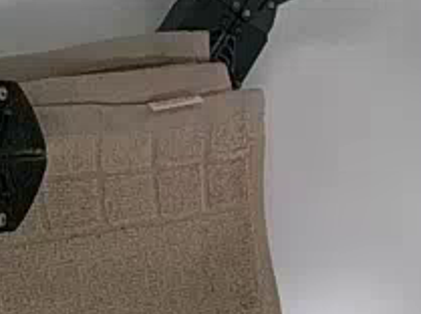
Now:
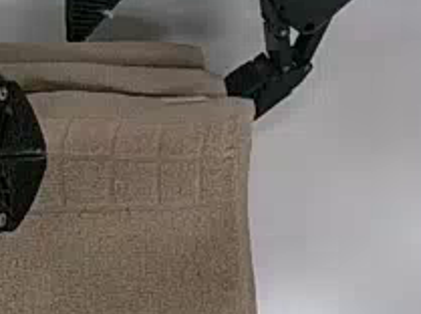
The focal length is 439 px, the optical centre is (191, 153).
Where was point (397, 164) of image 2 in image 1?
out of view
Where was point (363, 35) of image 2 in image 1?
out of view
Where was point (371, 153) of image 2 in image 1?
out of view
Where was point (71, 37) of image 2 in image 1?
moved
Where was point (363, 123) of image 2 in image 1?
out of view
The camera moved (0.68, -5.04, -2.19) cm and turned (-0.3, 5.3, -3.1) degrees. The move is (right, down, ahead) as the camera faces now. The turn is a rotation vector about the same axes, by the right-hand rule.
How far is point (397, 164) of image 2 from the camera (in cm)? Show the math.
Match in image 1: out of view, so can't triangulate
Estimated depth ≈ 42.0 cm
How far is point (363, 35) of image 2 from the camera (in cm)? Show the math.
Match in image 1: out of view, so can't triangulate
Estimated depth ≈ 38.2 cm
